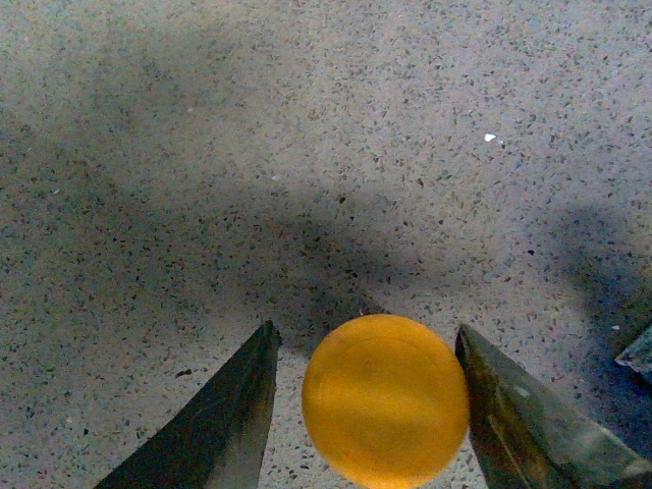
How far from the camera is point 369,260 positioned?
6.74 inches

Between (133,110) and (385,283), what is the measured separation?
147 mm

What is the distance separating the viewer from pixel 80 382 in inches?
6.51

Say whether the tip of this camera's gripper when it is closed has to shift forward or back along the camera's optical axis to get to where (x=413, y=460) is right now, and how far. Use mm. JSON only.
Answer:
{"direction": "back", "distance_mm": 19}

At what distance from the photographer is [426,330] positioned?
0.094 meters

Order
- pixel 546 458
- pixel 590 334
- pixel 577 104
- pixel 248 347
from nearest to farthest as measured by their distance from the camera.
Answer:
pixel 546 458 < pixel 248 347 < pixel 590 334 < pixel 577 104

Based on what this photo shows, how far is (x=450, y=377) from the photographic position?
0.287ft

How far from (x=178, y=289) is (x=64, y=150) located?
0.093 meters

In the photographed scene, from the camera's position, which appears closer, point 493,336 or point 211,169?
point 493,336

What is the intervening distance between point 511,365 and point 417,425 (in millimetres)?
23

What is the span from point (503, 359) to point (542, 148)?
132 mm

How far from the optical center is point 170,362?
0.165m

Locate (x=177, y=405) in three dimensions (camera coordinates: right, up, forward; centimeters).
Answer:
(-5.9, -6.2, 16.1)

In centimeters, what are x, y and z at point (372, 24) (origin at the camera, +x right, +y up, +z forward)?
(2.3, 11.3, 20.3)

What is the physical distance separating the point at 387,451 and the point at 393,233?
0.104 metres

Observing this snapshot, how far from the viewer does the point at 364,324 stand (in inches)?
3.77

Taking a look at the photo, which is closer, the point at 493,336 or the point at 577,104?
the point at 493,336

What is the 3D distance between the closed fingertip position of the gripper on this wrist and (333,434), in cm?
2.5

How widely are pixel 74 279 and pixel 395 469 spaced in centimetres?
15.9

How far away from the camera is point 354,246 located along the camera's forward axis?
0.173 meters

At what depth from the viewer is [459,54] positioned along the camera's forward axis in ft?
0.639

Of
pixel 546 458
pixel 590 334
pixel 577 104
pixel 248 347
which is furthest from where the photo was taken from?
pixel 577 104

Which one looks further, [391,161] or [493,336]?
[391,161]

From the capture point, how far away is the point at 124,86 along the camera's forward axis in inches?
7.94

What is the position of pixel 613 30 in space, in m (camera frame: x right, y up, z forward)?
(0.138, 0.106, 0.194)

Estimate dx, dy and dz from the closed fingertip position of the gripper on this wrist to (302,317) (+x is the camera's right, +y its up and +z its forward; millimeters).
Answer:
(-19, -6, 65)

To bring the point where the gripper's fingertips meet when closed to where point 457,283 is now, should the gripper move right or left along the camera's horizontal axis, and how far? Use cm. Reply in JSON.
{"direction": "right", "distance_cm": 4.5}
